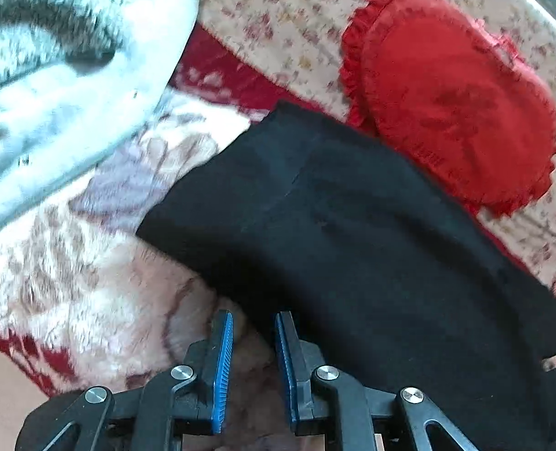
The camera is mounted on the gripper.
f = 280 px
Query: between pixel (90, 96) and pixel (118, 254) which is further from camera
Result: pixel (90, 96)
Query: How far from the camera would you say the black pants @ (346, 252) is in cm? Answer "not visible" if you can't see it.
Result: 17.2 centimetres
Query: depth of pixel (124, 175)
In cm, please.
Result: 19.3 centimetres
